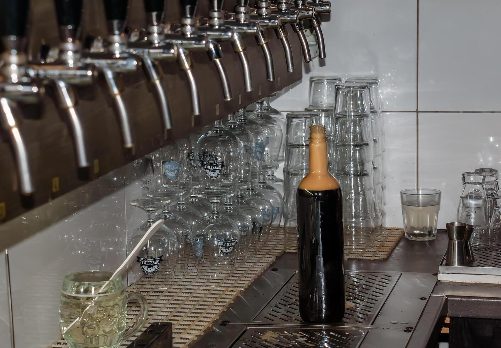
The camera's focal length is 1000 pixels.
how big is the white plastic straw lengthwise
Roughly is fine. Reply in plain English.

It measures roughly 0.2 m.

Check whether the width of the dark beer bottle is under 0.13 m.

Yes

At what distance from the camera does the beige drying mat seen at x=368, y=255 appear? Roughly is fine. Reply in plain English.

The beige drying mat seen at x=368, y=255 sits about 1.9 m away.

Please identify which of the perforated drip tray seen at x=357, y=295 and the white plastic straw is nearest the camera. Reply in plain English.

The white plastic straw is nearer.

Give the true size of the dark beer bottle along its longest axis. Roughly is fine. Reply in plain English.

Maybe 0.3 m.

